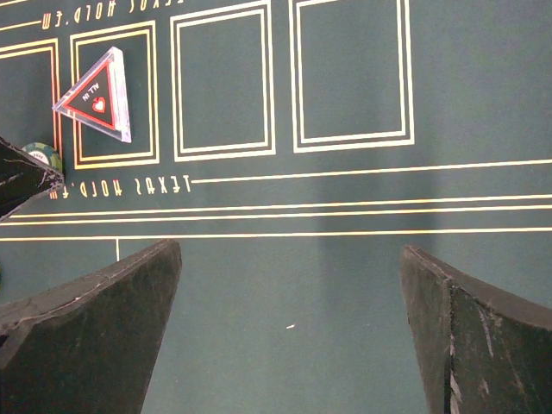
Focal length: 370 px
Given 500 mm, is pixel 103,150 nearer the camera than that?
yep

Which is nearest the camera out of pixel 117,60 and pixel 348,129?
pixel 348,129

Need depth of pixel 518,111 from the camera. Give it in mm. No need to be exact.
208 mm

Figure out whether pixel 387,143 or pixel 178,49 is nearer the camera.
pixel 387,143

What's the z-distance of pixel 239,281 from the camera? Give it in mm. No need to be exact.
265 mm

